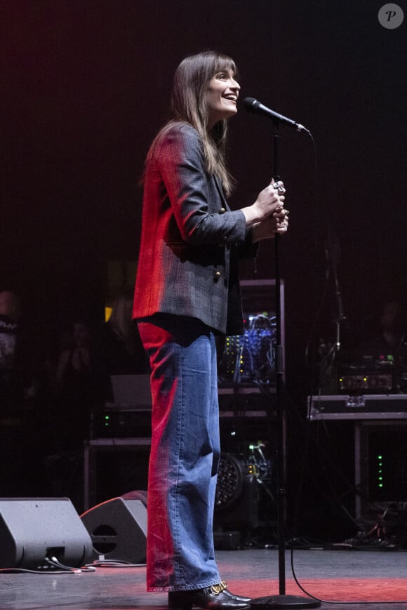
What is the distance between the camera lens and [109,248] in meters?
12.9

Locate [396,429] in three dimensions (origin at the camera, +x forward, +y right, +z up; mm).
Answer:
(11375, 1173, -758)

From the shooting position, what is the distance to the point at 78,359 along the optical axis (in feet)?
41.5

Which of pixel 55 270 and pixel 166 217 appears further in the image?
pixel 55 270

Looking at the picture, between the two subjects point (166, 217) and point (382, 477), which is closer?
point (166, 217)

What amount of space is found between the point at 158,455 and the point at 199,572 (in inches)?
12.9

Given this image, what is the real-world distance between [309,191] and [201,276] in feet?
26.2

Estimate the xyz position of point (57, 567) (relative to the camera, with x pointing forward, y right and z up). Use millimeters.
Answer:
(7590, -592, -1062)

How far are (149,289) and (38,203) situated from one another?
8138 millimetres

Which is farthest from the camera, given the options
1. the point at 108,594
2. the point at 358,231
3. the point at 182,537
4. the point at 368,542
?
the point at 358,231

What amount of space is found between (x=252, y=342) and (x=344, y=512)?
1.22 metres

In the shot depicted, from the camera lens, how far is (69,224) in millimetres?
12930

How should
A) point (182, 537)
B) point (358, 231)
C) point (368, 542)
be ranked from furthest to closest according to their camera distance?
point (358, 231) → point (368, 542) → point (182, 537)

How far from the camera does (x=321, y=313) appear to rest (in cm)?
1255

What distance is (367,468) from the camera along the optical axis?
11.3 meters

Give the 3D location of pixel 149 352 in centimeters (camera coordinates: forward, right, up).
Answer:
(492, -14, -12)

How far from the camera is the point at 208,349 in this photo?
4820 millimetres

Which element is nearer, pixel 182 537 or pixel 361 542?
pixel 182 537

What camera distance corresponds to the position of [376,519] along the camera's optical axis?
36.1ft

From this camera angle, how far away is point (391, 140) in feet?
41.1

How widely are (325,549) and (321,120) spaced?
3.18 meters

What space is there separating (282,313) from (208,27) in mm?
1934

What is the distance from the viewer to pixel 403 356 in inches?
451
